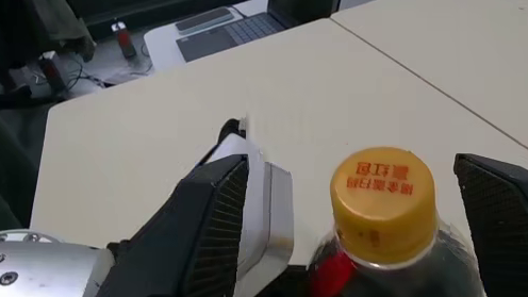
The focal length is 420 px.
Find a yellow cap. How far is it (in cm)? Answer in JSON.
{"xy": [383, 201], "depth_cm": 10.4}
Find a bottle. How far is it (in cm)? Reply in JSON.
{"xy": [394, 293], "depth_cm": 12.1}
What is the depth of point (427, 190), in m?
0.10
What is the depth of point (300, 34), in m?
0.58
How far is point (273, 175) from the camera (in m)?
0.14
